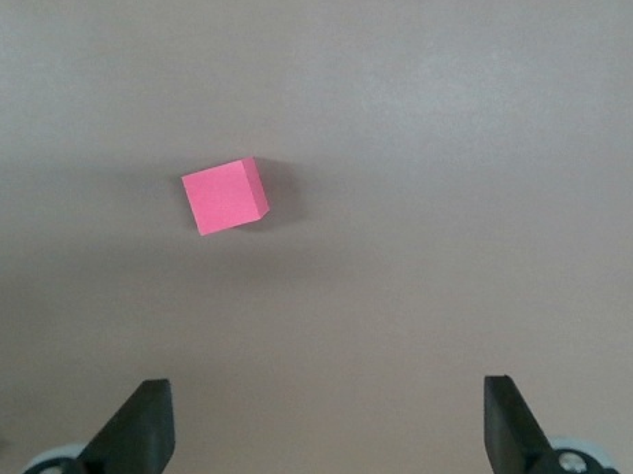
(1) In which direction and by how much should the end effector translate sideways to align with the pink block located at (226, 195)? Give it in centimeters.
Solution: 11.3 cm to the left
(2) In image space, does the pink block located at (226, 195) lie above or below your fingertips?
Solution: above
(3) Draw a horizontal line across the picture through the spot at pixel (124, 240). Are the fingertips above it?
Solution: no
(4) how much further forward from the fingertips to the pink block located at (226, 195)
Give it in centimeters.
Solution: 32.8 cm
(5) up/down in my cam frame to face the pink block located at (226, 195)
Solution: up
